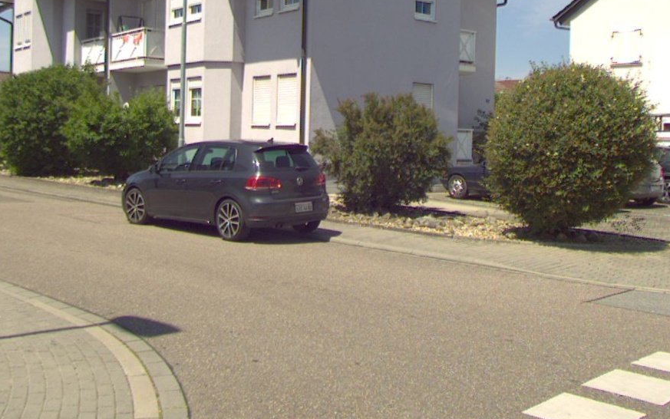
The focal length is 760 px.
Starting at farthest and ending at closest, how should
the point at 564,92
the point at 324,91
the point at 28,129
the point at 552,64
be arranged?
1. the point at 28,129
2. the point at 324,91
3. the point at 552,64
4. the point at 564,92

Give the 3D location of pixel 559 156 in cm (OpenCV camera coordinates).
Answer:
(312, -72, 1087)

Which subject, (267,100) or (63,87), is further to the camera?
(63,87)

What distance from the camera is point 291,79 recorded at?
63.4 ft

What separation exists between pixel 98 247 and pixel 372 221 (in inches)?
205

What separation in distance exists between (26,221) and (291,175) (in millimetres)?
4889

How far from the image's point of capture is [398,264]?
9.70m

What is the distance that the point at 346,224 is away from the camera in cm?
1323

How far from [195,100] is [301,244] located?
1145 cm

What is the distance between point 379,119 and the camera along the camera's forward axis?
46.9 ft

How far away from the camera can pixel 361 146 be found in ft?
46.5

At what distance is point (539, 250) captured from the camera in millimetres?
10985

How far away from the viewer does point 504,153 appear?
11.5 metres

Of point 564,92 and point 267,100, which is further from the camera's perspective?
point 267,100

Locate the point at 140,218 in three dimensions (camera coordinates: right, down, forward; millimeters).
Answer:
(-3371, 150, 13040)

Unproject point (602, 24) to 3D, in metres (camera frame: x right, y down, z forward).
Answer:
(10.89, -7.30, 31.49)

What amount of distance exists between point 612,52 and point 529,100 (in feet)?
73.1

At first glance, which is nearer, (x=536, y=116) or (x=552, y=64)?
(x=536, y=116)

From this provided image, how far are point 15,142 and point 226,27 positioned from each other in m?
7.50

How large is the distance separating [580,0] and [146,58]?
61.4ft

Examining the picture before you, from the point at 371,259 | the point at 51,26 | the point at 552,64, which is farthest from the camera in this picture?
the point at 51,26

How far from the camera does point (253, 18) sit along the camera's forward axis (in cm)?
2044

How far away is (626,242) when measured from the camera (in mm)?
11696
